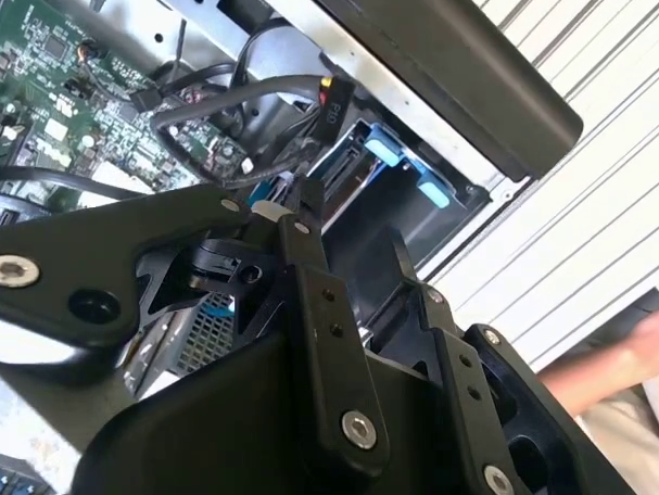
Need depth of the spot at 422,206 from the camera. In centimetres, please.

25.1 centimetres.

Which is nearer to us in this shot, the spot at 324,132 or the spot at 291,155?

The spot at 324,132.

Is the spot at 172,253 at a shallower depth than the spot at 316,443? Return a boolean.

False

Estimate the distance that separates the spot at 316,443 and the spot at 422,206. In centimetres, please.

20.5 centimetres.

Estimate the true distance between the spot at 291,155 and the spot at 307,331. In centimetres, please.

15.5 centimetres.

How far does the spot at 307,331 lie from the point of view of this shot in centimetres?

7.8 centimetres.

